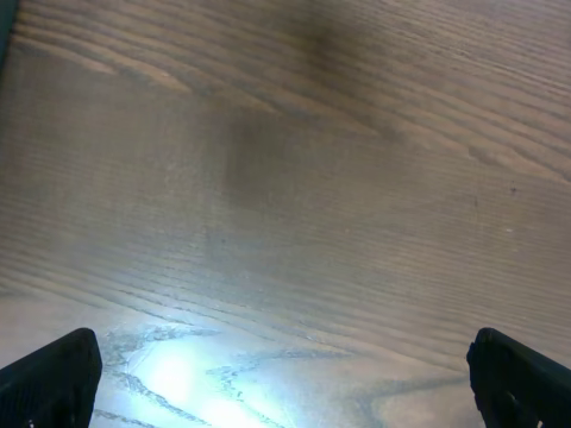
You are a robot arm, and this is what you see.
- the spot at pixel [199, 109] observed depth: 12.3 inches
- d(the spot at pixel [274, 321], the spot at pixel [416, 389]): 5.2 inches
- the spot at pixel [427, 385] camera range: 12.5 inches
- the spot at pixel [343, 270] camera range: 12.5 inches
- camera-to-spot at pixel [73, 228] distance: 11.6 inches
- the spot at pixel [199, 109] / the spot at pixel [263, 315] distance: 6.8 inches
